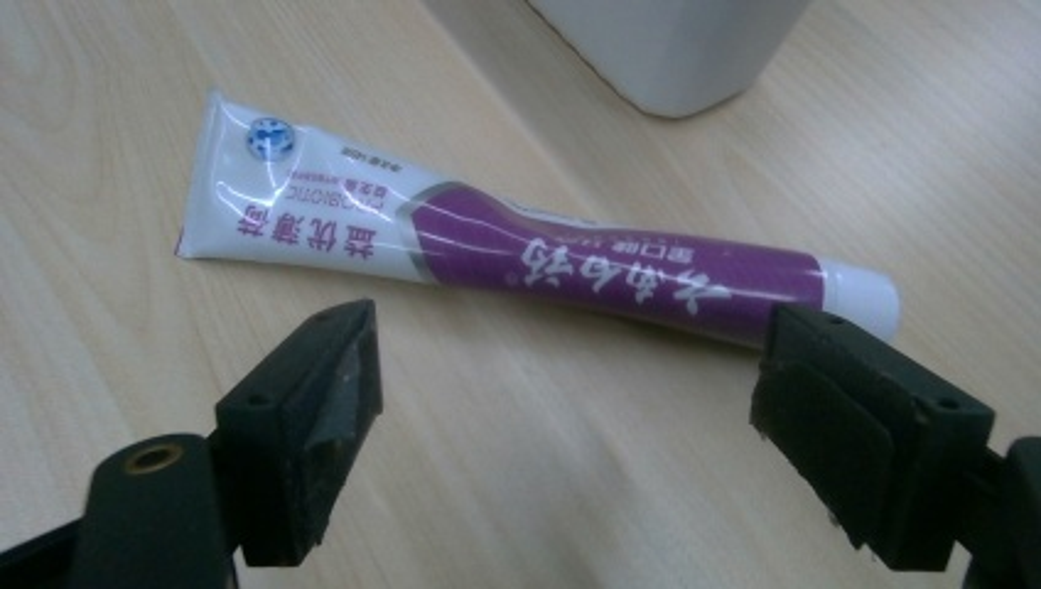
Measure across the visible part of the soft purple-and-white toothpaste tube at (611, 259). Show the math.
Actual size ≈ 19.2 cm
Endpoints: (195, 174), (897, 318)
Size in the image = √((897 - 195)² + (318 - 174)²) = 717 px
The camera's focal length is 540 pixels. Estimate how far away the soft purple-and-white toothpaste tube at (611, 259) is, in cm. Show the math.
Distance = focal length · actual size / size in the image = 540 · 19.2 / 717 = 14.5 cm
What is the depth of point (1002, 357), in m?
0.177
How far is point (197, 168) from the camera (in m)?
0.144
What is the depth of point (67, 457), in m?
0.125
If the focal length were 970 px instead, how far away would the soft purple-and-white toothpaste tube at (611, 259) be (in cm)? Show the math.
Distance = focal length · actual size / size in the image = 970 · 19.2 / 717 = 26.0 cm
